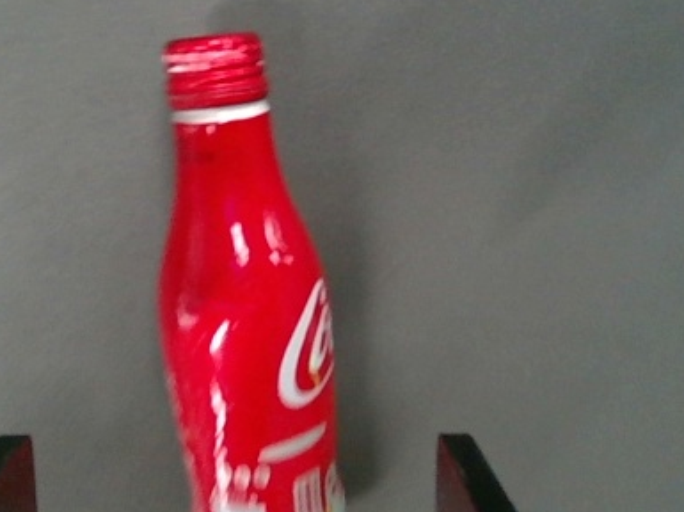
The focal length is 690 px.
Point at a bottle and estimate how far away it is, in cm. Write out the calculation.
Pixel: (246, 304)
Edge pixels: (162, 344), (332, 328)
Size in the image = √((332 − 162)² + (344 − 328)²) = 171 px
Physical size ≈ 4.6 cm
Distance from the camera = focal length × physical size ÷ size in the image = 690 × 4.6 ÷ 171 = 18.6 cm
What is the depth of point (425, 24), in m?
0.213
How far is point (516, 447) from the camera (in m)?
0.252
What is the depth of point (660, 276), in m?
0.242
